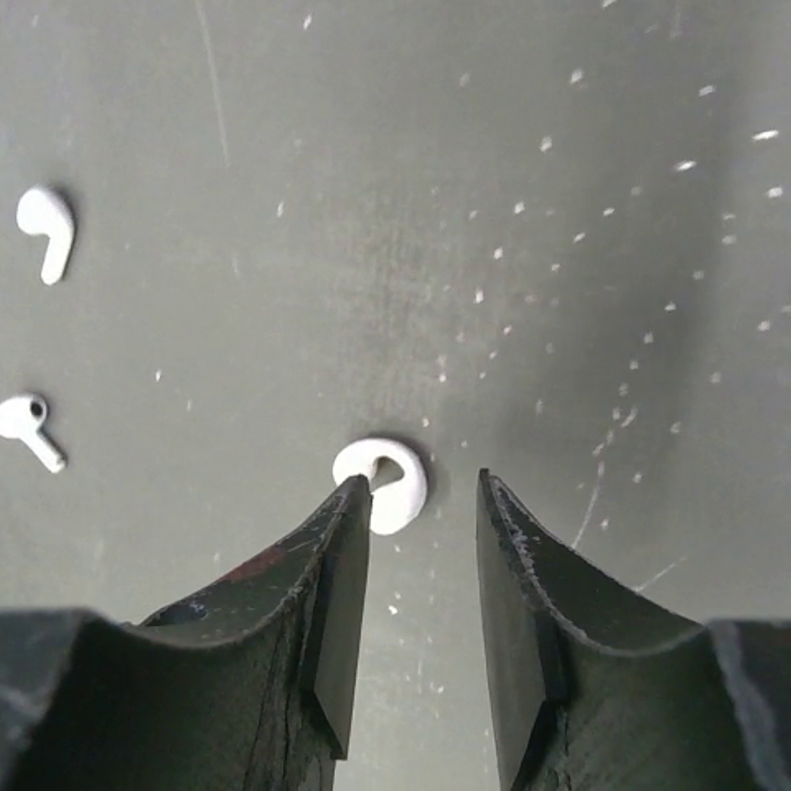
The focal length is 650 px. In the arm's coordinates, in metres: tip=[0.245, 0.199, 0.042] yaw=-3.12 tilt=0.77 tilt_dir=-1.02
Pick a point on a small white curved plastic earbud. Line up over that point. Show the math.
Small white curved plastic earbud: pixel (42, 215)
Going straight down, the gripper lands at: (473, 453)
Offset right in the image ~ -0.151 m
Offset up in the image ~ 0.064 m
Image right, in the arm's axes = (cos(yaw), sin(yaw)) = (cos(-3.12), sin(-3.12)) = (-1.000, -0.022)
Image up, in the arm's axes = (-sin(yaw), cos(yaw)) = (0.022, -1.000)
Move = offset right * image right + offset up * image up = -0.151 * (-1.000, -0.022) + 0.064 * (0.022, -1.000) = (0.152, -0.061) m
New position = tip + move = (0.245, 0.199) + (0.152, -0.061) = (0.397, 0.138) m
Length of the move = sqrt(0.152**2 + (-0.061)**2) = 0.164 m
Lined up already (within 0.02 m)? 0.164 >= 0.02, so no
